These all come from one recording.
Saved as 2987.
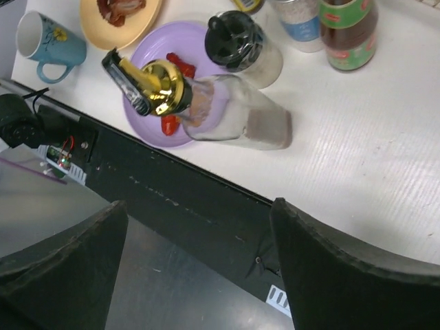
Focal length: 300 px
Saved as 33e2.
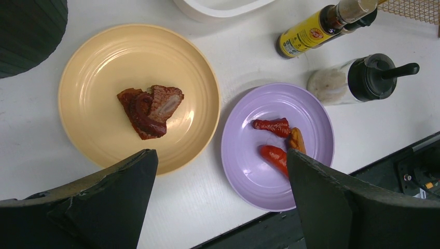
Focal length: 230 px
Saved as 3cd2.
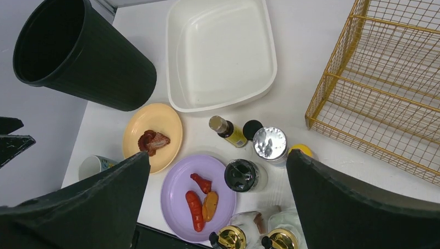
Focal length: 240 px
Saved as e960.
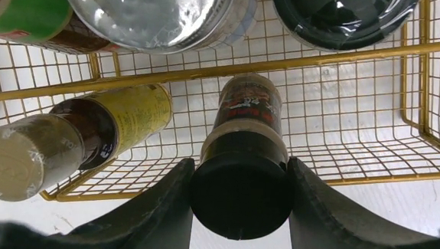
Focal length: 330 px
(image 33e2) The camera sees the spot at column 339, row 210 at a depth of 0.082 metres.
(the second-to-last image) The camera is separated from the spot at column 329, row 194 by 0.093 metres.
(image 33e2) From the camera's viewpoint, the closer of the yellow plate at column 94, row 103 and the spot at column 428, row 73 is the yellow plate at column 94, row 103.
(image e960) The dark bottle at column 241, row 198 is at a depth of 0.125 metres.
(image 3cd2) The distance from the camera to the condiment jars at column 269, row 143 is 0.396 metres.
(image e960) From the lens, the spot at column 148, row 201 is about 0.095 metres away.
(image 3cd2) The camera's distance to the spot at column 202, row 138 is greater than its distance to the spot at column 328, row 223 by 0.525 metres.
